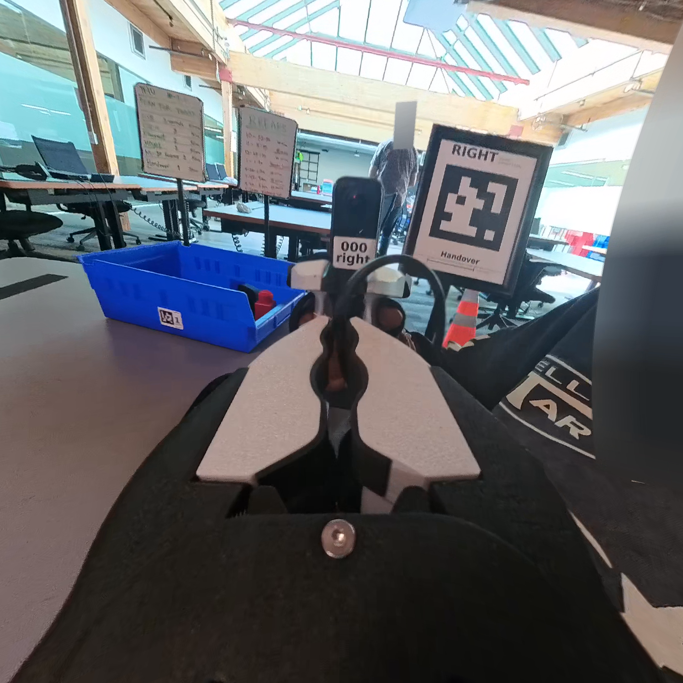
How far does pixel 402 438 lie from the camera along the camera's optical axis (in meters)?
0.07

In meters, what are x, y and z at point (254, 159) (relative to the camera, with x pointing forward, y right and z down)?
(1.313, -0.399, -0.832)

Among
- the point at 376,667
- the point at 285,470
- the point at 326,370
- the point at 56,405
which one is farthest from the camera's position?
the point at 56,405

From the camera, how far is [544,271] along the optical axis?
7.584 feet

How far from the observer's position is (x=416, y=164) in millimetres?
1985

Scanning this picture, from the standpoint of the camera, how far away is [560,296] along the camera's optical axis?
10.466 feet

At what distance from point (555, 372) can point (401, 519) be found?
27.6 cm

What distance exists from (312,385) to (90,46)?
528.9 centimetres

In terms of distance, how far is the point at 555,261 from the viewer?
7.128ft

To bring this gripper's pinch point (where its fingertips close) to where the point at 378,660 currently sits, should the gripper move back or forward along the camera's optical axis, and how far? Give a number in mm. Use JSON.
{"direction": "back", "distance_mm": 106}

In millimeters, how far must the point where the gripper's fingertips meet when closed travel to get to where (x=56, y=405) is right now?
351

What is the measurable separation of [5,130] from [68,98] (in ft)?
3.45

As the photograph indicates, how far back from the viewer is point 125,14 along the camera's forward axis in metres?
4.44

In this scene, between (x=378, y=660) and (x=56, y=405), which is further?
(x=56, y=405)

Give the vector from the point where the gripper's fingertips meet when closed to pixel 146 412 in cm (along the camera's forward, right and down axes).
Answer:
(17.0, -21.3, 8.8)

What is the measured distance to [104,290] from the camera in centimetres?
45.0

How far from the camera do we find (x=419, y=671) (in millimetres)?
37

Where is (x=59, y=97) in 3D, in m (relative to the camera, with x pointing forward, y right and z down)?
(4.135, -4.063, -3.519)

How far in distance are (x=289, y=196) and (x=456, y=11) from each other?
2.96 m

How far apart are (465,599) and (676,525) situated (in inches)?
8.51

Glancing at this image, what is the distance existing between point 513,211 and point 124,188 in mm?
3143

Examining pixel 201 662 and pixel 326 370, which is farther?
pixel 326 370

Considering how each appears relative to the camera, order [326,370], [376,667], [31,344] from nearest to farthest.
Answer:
[376,667], [326,370], [31,344]

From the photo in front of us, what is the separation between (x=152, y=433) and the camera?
0.29 meters

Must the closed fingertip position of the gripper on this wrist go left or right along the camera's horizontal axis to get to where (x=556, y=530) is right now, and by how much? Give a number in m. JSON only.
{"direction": "right", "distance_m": 0.041}

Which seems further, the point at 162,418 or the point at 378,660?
the point at 162,418

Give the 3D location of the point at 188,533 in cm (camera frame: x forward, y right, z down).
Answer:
(5.4, -2.9, 3.6)
